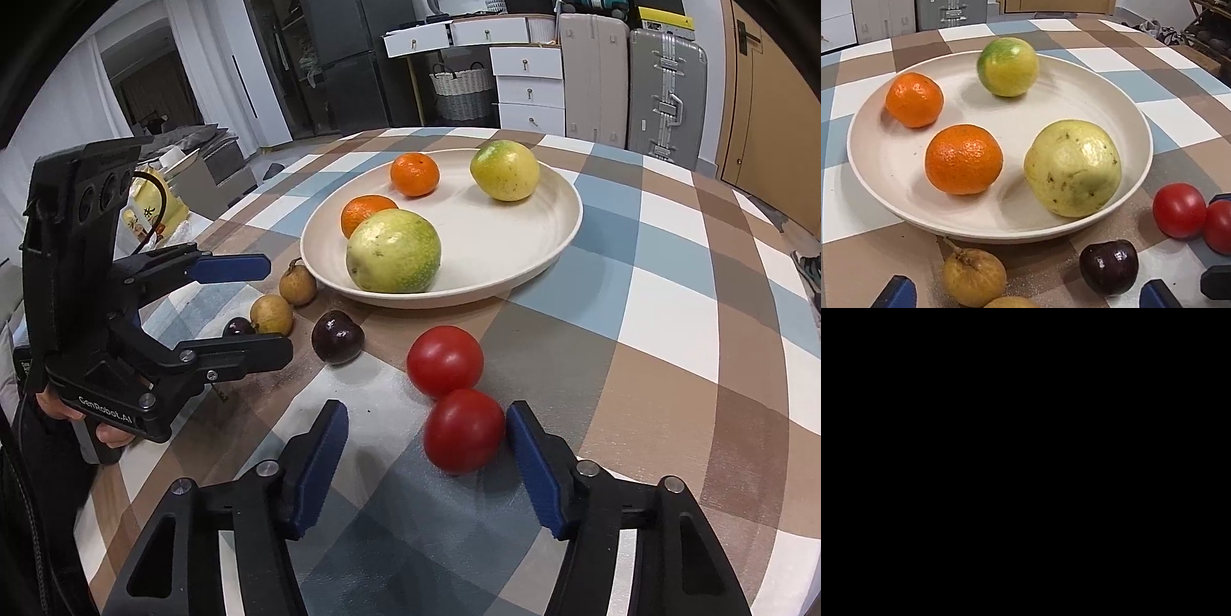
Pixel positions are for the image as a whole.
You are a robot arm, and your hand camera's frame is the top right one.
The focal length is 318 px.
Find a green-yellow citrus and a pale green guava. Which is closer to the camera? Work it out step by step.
Green-yellow citrus: pixel (1007, 68), depth ≈ 25.2 cm
Pale green guava: pixel (1072, 168), depth ≈ 16.5 cm
Comparison: 16.5 < 25.2
Closer: pale green guava
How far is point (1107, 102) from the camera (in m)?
0.28
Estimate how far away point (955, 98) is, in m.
0.28
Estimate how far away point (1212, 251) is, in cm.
19.7
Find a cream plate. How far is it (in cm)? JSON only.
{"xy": [983, 113], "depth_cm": 27.0}
